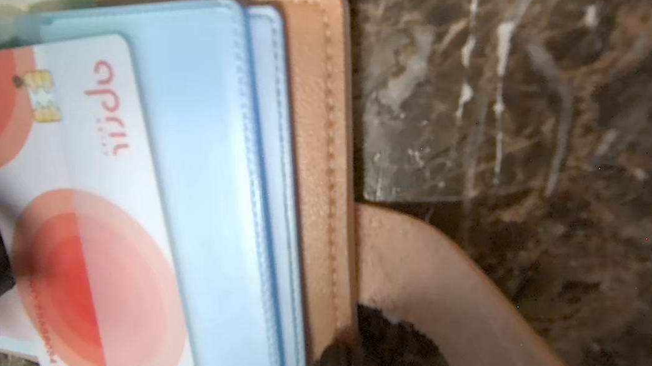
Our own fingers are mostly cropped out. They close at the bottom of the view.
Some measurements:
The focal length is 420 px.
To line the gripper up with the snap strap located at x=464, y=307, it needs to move 2 centimeters to the right.
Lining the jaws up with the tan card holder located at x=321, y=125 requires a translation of 0 centimeters to the left and 5 centimeters up.
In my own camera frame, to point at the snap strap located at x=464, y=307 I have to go up.
